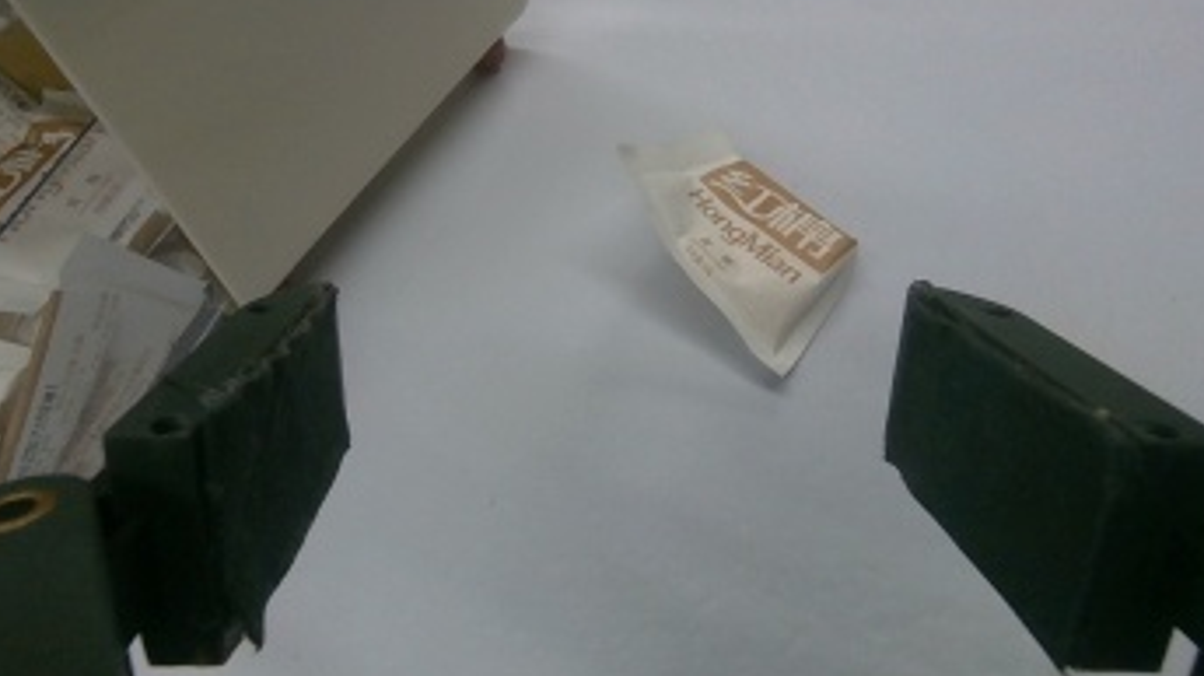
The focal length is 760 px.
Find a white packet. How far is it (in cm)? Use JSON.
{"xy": [764, 253], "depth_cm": 19.1}
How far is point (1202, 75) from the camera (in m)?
0.22
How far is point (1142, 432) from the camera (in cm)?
6.3
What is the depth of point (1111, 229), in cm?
19.2
